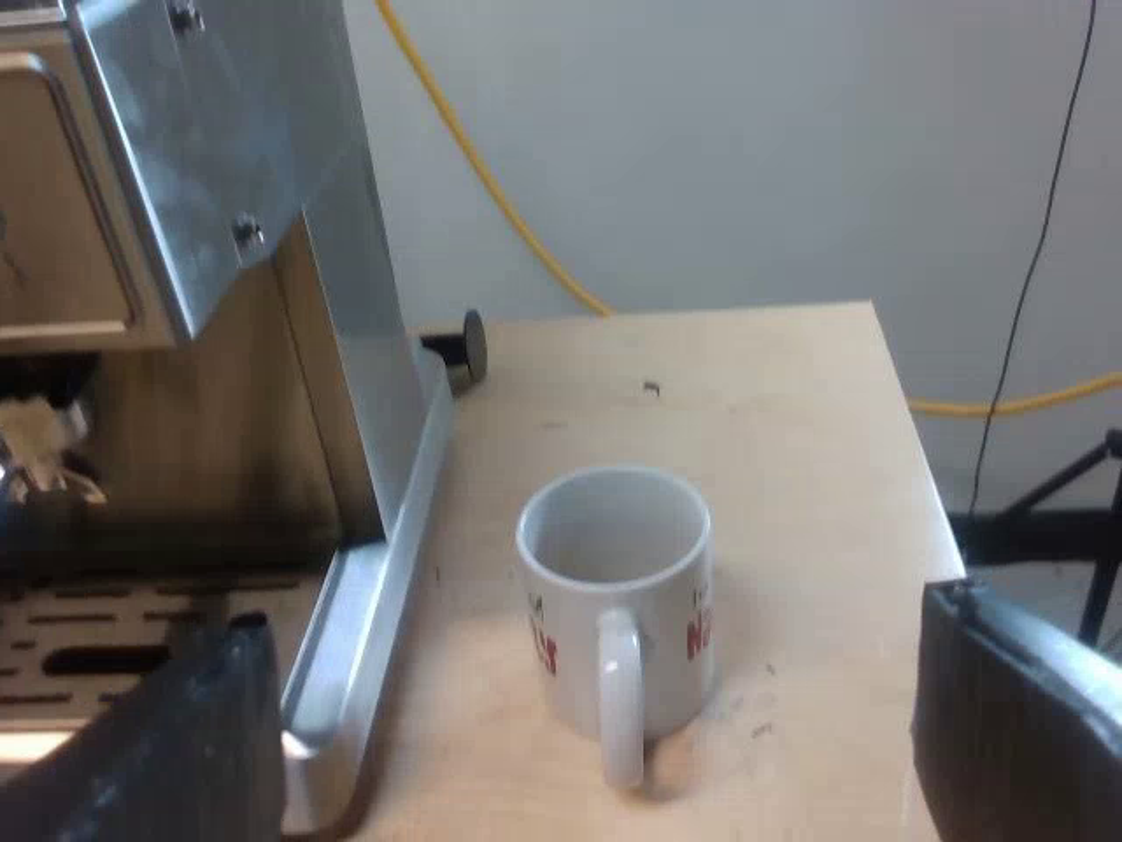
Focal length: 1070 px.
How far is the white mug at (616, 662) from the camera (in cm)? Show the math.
Actual size ≈ 13.5 cm
Endpoints: (611, 467), (620, 786)
Size in pixels = √((620 − 611)² + (786 − 467)²) = 319 px
Distance from the camera = focal length × actual size / size in pixels = 1070 × 13.5 / 319 = 45.3 cm
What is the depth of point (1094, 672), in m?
0.086
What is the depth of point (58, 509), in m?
0.520
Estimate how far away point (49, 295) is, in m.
0.324
